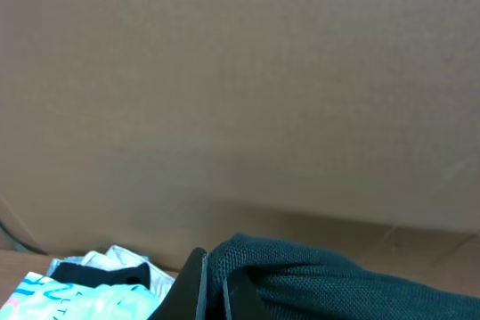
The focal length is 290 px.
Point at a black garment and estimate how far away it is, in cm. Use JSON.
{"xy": [89, 276], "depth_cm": 50.9}
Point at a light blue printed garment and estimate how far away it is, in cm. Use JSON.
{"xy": [44, 299], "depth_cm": 44.4}
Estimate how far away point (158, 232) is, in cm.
55.0
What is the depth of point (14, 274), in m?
0.626
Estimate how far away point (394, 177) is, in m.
0.383
